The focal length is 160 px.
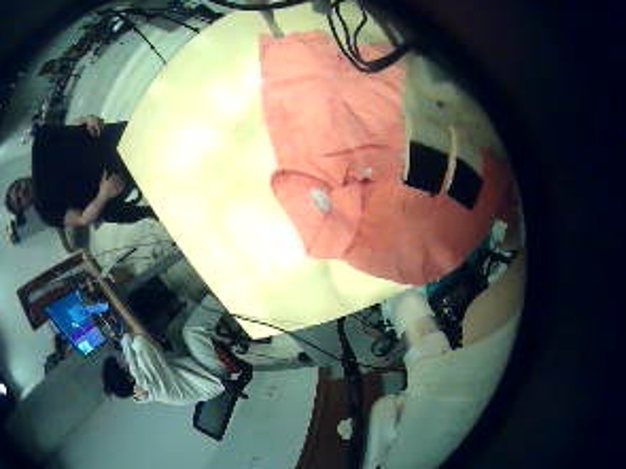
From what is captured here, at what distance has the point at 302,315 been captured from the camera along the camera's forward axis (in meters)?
0.367

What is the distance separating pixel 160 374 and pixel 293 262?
0.989 metres

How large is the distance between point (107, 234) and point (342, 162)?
305.2 cm

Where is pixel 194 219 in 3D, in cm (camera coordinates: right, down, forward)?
(-26.3, -4.4, 29.4)

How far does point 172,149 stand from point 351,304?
21.22 inches

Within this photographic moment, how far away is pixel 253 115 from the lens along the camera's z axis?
24.5cm

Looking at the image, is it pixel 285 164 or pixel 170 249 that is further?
pixel 170 249

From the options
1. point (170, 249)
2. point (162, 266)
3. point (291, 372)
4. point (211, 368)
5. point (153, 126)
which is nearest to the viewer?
point (153, 126)

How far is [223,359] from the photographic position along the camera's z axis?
780mm

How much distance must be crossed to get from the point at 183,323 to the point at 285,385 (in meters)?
1.247

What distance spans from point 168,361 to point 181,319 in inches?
17.52

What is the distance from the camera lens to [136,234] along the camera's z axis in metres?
1.033

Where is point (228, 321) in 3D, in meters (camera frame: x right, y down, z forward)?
(-0.796, 0.893, 1.287)

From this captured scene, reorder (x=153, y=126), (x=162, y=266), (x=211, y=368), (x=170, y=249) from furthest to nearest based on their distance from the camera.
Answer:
(x=170, y=249)
(x=162, y=266)
(x=211, y=368)
(x=153, y=126)

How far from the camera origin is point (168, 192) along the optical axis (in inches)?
10.65

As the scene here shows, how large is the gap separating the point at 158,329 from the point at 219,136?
2134 millimetres

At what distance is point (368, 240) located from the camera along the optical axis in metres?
0.234

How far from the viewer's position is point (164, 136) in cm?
23.1

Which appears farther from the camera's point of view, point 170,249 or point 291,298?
point 170,249

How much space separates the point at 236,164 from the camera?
26.8 cm

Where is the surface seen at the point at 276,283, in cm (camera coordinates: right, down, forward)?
(-7.6, 10.9, 34.1)

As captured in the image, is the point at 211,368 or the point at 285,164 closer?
the point at 285,164

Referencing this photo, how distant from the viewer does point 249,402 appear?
40.69 inches
